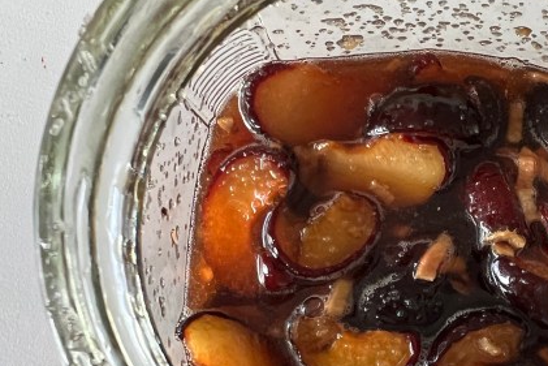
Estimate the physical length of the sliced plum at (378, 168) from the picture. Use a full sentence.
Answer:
The span of the sliced plum at (378, 168) along its longest direction is 1.2 inches.
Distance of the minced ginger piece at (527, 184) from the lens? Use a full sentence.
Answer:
In camera coordinates, the minced ginger piece at (527, 184) has a depth of 11.7 inches.
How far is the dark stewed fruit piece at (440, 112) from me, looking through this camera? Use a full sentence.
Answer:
The camera is separated from the dark stewed fruit piece at (440, 112) by 11.5 inches.
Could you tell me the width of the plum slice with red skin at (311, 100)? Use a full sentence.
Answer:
To grasp the plum slice with red skin at (311, 100), the gripper must open about 0.6 inches.
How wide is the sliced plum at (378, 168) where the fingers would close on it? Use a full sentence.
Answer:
A gripper closing on the sliced plum at (378, 168) needs an opening of about 0.5 inches.
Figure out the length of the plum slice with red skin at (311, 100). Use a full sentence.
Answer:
Measured end to end, the plum slice with red skin at (311, 100) is approximately 1.2 inches.
